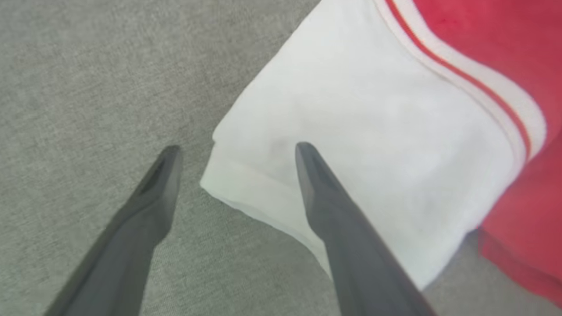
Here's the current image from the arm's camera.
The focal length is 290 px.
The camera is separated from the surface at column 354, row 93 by 0.13 m.
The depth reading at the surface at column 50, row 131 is 0.12 m.
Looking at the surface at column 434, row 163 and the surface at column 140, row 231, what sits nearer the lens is the surface at column 140, row 231.
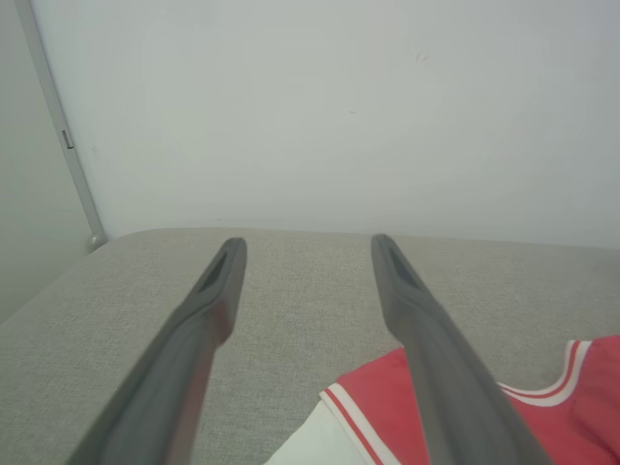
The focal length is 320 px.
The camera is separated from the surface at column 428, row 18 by 0.47 m.
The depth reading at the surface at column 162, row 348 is 0.07 m.
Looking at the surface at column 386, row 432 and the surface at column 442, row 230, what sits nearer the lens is the surface at column 386, row 432.
